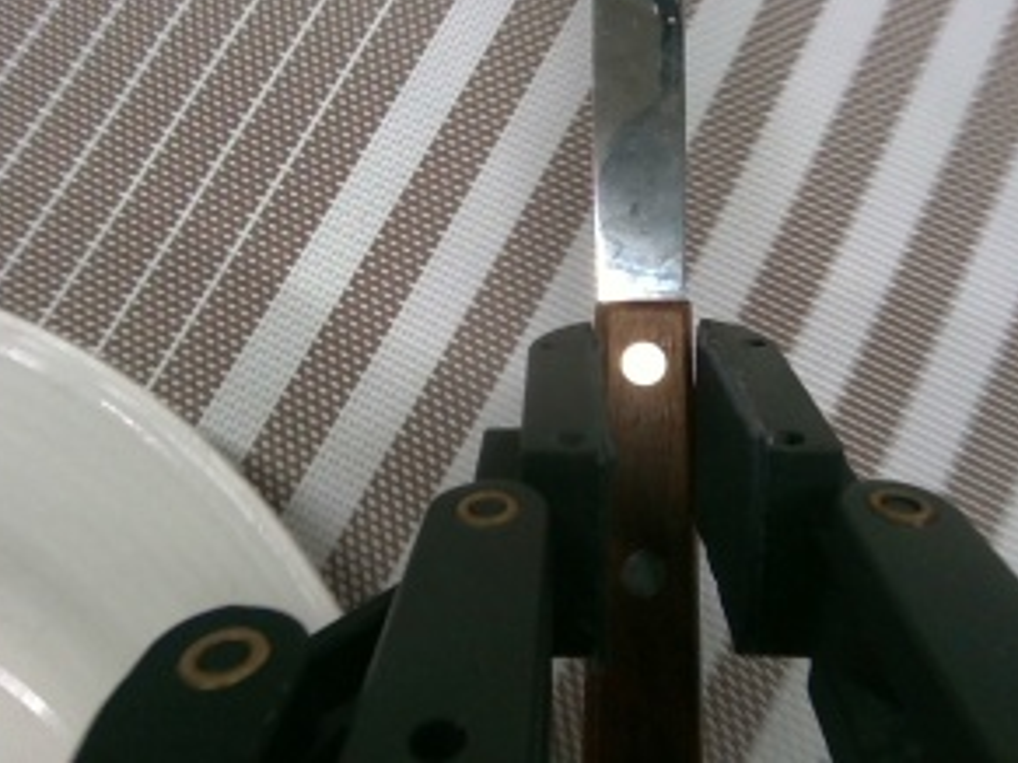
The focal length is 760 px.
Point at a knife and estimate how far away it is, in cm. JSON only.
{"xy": [645, 666], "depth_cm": 8.6}
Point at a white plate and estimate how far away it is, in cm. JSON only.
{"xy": [50, 523], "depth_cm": 10.7}
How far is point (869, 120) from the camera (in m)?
0.149
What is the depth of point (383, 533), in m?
0.135
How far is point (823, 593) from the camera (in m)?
0.073
